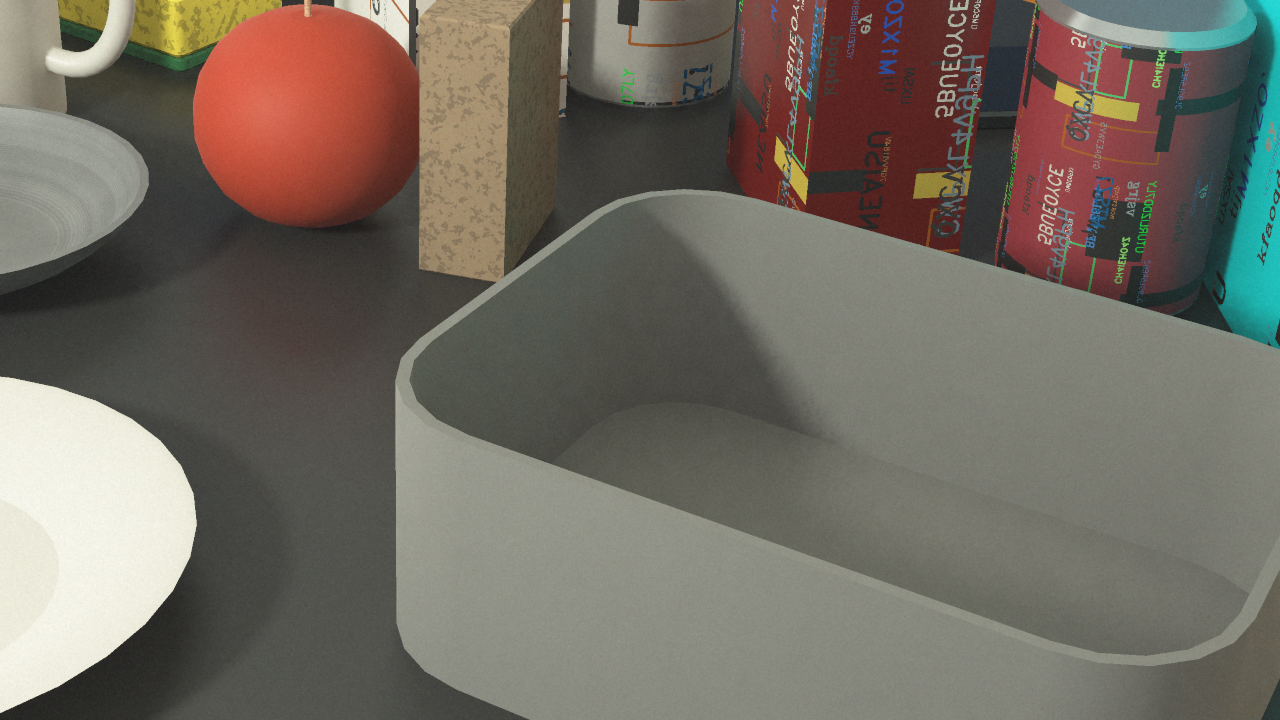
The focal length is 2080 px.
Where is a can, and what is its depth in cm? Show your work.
Location: (1124, 145)
Edge pixels: (1017, 117), (1226, 162)
Apparent span = √((1226 - 1017)² + (162 - 117)²) = 214 px
Actual span ≈ 7.2 cm
Depth = focal length × actual span / apparent span = 2080 × 7.2 / 214 = 70.0 cm
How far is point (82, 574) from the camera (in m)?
0.563
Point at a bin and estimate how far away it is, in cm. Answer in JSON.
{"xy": [844, 459], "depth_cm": 64.2}
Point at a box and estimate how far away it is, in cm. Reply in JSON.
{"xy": [487, 132], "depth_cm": 70.6}
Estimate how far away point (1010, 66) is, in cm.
91.7
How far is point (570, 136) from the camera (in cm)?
84.7
